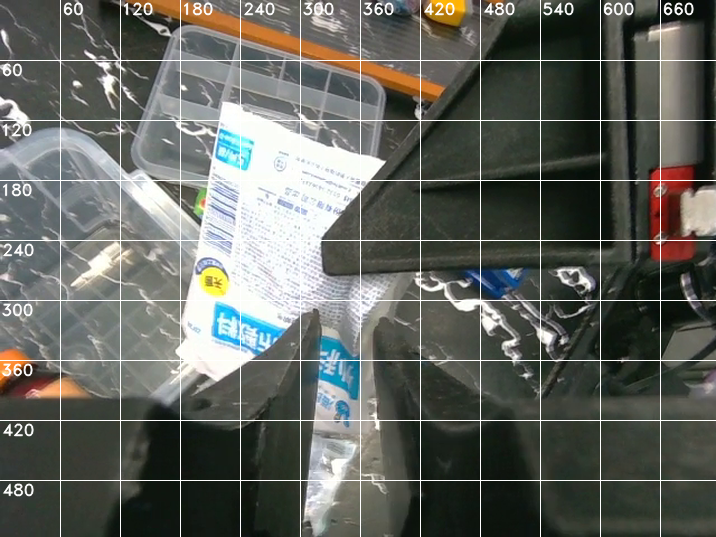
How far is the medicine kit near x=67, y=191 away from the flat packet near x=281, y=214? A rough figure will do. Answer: 23 cm
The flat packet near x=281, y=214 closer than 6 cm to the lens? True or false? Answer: false
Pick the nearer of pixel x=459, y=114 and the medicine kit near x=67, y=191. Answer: pixel x=459, y=114
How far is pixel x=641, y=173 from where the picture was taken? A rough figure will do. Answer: 9 cm
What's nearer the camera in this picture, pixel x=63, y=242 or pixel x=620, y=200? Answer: pixel x=620, y=200
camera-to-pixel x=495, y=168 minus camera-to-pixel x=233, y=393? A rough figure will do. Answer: 3 cm
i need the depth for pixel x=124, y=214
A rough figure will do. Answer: 34 cm
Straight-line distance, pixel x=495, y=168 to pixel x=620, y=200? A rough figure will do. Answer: 3 cm
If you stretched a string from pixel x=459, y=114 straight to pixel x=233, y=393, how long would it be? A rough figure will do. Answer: 9 cm
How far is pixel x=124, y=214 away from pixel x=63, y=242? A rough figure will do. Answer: 6 cm
